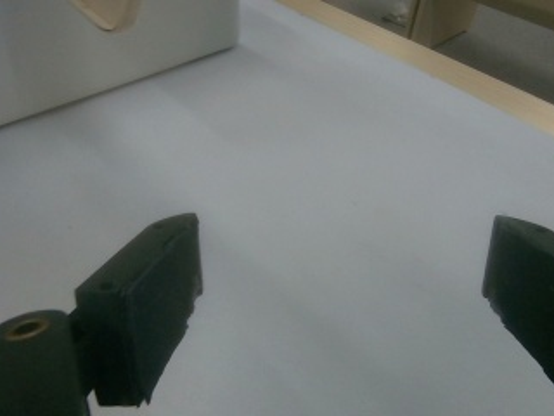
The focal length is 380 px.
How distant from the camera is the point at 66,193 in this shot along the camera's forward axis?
0.276m

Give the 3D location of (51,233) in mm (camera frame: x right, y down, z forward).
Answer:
(-144, 16, 253)

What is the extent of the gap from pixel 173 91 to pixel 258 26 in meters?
0.160

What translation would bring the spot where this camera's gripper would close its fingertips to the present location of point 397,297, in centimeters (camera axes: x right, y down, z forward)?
(5.3, 4.7, 10.7)

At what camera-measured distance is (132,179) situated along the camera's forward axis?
284 millimetres

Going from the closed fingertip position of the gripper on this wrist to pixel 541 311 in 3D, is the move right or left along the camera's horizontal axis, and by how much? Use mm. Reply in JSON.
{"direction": "right", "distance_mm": 36}

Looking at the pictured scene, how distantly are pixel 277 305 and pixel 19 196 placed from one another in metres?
0.197

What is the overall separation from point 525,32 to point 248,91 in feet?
7.729

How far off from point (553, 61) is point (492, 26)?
1.400 feet

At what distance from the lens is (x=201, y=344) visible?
20.2 cm

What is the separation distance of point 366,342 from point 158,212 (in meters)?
0.159

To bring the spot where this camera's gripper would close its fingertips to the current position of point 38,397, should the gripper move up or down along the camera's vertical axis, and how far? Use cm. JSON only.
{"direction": "down", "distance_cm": 1.7}

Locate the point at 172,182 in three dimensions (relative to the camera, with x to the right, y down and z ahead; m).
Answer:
(-0.075, -0.018, 0.282)

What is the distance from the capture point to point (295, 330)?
0.207 metres

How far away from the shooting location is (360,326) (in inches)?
8.14

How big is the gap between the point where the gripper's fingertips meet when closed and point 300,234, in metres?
0.139

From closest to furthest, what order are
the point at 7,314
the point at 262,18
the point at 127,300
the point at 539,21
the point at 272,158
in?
the point at 127,300 < the point at 7,314 < the point at 272,158 < the point at 262,18 < the point at 539,21

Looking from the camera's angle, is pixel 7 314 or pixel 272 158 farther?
pixel 272 158

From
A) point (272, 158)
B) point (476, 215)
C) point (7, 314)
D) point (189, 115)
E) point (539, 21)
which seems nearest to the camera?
point (7, 314)

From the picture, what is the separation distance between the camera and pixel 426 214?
0.853 ft

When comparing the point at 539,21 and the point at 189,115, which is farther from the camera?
the point at 539,21

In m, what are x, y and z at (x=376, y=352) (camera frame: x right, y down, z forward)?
(0.053, 0.077, 0.197)

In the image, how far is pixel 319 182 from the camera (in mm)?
281

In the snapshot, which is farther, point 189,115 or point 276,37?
point 276,37

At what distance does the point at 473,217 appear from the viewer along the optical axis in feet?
0.842

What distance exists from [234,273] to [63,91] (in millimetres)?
227

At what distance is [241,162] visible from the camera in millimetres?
296
